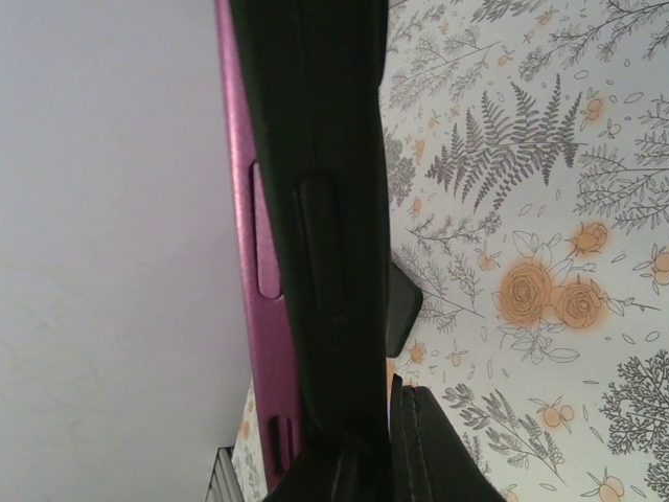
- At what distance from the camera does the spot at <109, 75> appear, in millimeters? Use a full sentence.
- The range from the camera to the spot at <109, 75> is 626 millimeters.
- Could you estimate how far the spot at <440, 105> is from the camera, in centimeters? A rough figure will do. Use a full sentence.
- The estimated depth of the spot at <440, 105> from the camera is 41 centimeters.
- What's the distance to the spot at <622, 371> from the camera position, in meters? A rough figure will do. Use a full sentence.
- Looking through the camera, the spot at <622, 371> is about 0.22 meters away.
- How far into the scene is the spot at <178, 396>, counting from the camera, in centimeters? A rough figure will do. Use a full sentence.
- The camera sees the spot at <178, 396> at a depth of 77 centimeters.
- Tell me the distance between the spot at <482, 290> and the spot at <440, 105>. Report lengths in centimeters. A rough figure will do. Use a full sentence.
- From the spot at <482, 290> to the spot at <440, 105> it is 19 centimeters.
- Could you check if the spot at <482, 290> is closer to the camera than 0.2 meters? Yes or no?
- no
